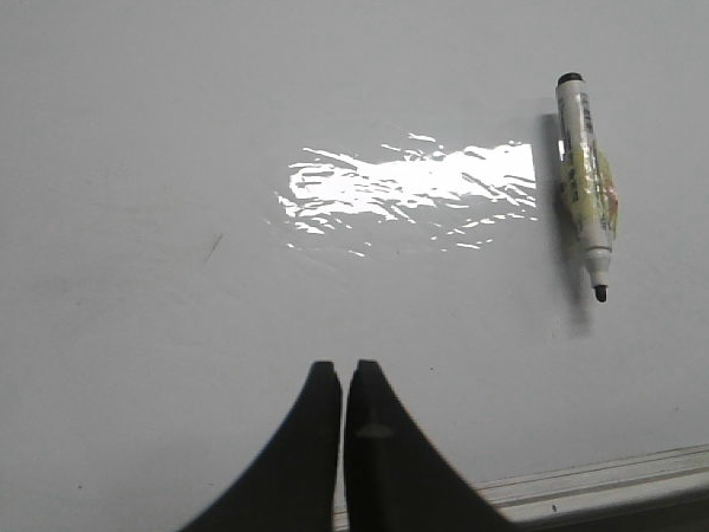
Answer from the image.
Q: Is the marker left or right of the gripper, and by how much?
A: Right 12.5 cm
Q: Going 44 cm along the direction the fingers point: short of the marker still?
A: Nope
